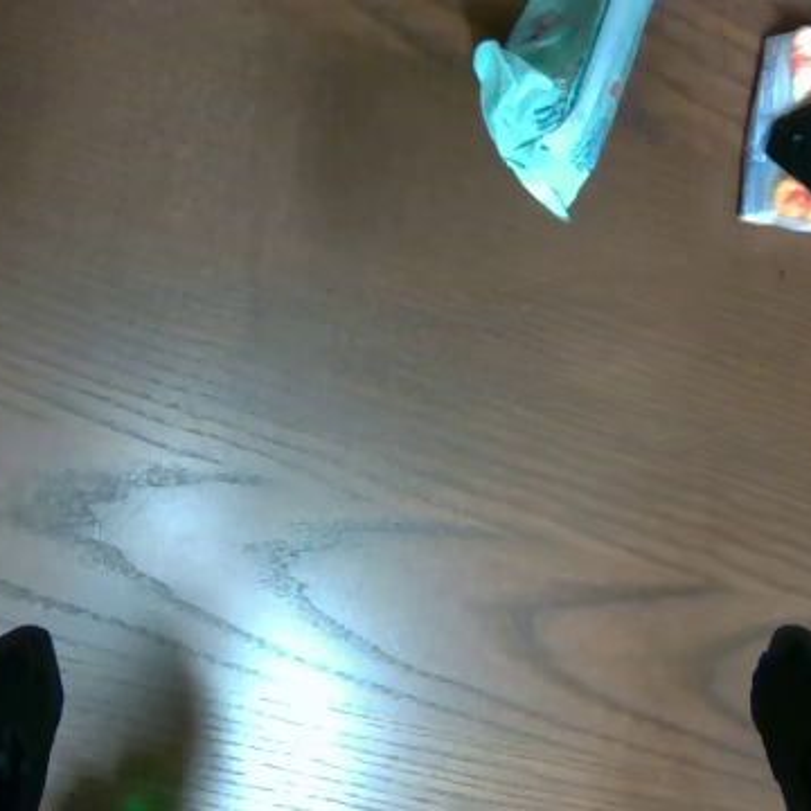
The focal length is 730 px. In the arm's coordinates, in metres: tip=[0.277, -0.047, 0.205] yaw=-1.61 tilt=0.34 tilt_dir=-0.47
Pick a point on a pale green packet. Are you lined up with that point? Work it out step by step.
Pale green packet: pixel (557, 75)
Going straight down, the gripper lands at: (328, 412)
Gap right in the picture ≈ 0.082 m
Gap up in the picture ≈ 0.129 m
Picture right, in the arm's axes = (cos(yaw), sin(yaw)) = (cos(-1.61), sin(-1.61)) = (-0.039, -0.999)
Picture up, in the arm's axes = (-sin(yaw), cos(yaw)) = (0.999, -0.039)
Move = gap right * picture right + gap up * picture up = 0.082 * (-0.039, -0.999) + 0.129 * (0.999, -0.039) = (0.126, -0.087) m
New position = tip + move = (0.277, -0.047) + (0.126, -0.087) = (0.403, -0.134) m
Length of the move = sqrt(0.126^2 + (-0.087)^2) = 0.153 m
Lined up (within 0.02 m)? 0.153 >= 0.02, so no
